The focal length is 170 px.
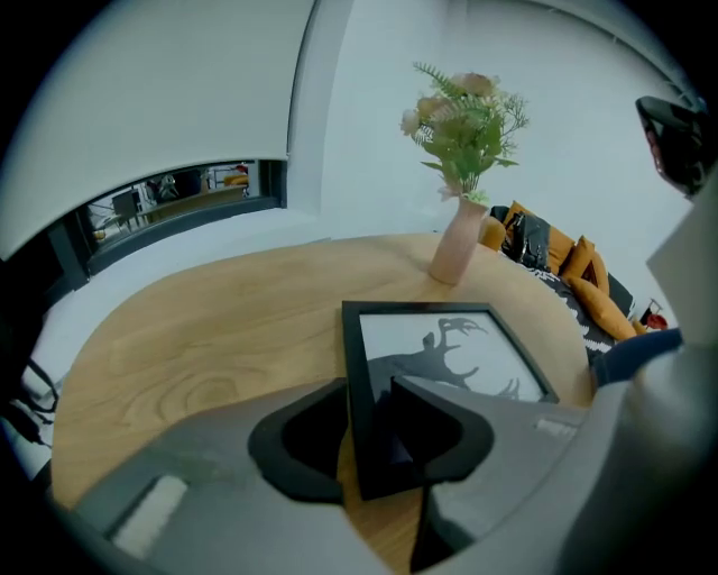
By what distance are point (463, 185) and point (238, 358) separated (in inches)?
12.60

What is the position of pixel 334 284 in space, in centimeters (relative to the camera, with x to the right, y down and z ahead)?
(-3.5, -0.5, 21.0)

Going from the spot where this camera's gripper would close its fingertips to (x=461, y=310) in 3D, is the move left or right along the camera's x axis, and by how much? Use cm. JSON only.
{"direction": "right", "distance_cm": 9.3}

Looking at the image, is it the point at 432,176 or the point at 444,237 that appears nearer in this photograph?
the point at 444,237

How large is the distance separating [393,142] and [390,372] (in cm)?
108.5

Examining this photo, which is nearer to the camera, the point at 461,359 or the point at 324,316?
the point at 461,359

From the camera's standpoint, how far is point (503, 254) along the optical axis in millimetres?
767

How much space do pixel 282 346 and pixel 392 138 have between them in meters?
1.070

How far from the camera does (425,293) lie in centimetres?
22.2

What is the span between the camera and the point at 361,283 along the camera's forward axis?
0.723 feet

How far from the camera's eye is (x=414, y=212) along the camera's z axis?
4.281 ft

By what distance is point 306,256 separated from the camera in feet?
0.849

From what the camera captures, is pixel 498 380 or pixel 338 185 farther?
pixel 338 185

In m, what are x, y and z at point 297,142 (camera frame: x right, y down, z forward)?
(-0.267, -0.605, 0.541)

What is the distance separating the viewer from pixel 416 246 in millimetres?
373

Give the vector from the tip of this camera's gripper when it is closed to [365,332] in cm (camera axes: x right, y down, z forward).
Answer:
(-0.6, -1.7, 2.5)

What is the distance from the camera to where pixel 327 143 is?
0.492 metres

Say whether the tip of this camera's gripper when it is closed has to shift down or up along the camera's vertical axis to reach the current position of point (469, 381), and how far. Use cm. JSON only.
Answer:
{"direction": "down", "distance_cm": 2.2}

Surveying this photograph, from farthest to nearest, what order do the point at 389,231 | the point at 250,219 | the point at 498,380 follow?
the point at 389,231 > the point at 250,219 > the point at 498,380

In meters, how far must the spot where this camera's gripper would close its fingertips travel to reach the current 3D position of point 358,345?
0.023

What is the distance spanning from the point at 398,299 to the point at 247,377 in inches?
6.82

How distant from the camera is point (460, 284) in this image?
0.851 ft

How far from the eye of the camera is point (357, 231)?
36.24 inches

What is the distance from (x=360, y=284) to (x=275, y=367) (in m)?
0.138

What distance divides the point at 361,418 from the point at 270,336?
0.100m

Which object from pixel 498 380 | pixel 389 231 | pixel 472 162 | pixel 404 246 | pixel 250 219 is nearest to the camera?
pixel 498 380

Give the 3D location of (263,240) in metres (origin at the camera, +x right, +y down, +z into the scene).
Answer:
(-0.335, -0.161, 0.509)
